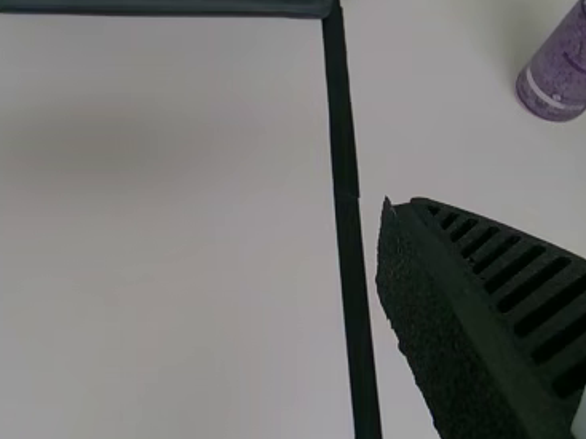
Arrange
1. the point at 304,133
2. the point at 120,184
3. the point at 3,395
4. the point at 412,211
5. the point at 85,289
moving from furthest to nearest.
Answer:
the point at 304,133, the point at 120,184, the point at 85,289, the point at 3,395, the point at 412,211

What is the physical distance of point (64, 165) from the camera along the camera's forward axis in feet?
1.507

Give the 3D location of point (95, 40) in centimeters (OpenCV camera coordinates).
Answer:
(-16.6, -15.0, 50.3)

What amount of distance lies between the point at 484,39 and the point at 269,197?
241 mm

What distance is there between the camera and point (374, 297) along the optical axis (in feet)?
1.493

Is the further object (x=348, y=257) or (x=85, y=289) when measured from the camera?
(x=348, y=257)

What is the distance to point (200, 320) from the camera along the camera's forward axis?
0.433m

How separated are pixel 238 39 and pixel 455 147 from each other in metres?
0.197

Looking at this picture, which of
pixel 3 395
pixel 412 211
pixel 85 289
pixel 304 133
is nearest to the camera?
pixel 412 211

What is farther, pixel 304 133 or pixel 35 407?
pixel 304 133

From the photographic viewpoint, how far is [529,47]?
0.555m

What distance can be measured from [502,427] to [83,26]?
1.678ft

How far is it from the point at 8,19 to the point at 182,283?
277 mm

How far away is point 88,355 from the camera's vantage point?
1.356 ft

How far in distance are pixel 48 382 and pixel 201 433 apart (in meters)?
0.106

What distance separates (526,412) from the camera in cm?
7.2

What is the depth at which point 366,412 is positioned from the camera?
1.398ft

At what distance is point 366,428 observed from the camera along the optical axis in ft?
1.385

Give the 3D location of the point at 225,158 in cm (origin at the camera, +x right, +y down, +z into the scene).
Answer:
(-5.2, -4.7, 47.9)

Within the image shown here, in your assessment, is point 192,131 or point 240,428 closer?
point 240,428

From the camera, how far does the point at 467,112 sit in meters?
0.522

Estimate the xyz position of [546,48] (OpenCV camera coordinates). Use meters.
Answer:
(0.188, -0.128, 0.488)

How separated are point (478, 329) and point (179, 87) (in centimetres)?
44.6
